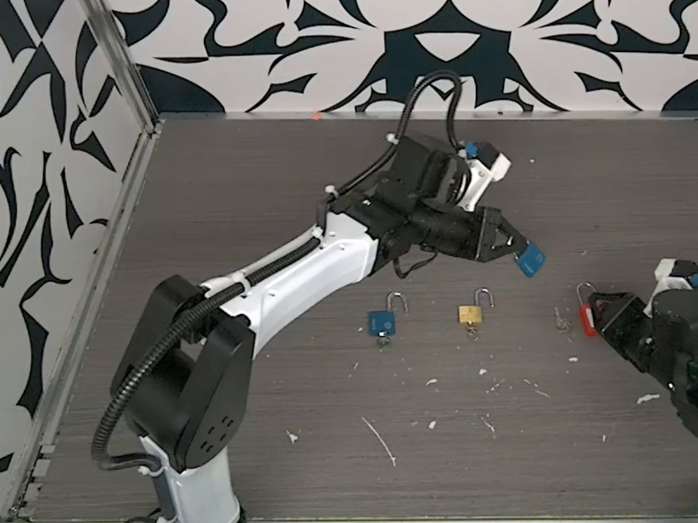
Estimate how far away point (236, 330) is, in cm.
47.1
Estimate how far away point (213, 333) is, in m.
0.47
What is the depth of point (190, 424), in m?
0.47
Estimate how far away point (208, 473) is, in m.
0.57
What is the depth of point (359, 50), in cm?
117.0
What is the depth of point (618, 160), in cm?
121.8
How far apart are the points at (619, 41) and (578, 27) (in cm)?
9.0
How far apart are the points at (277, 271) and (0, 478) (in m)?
0.62
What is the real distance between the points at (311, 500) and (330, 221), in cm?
41.9
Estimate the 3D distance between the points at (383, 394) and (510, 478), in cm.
20.4
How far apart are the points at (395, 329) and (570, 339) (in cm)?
26.5
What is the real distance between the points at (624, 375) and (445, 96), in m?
0.62
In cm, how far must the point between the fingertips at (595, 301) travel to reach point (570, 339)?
9.5
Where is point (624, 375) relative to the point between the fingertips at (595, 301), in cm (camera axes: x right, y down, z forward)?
5.2, 11.3, 3.0
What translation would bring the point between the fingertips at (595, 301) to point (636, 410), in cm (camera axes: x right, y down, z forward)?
5.8, 15.2, -0.1
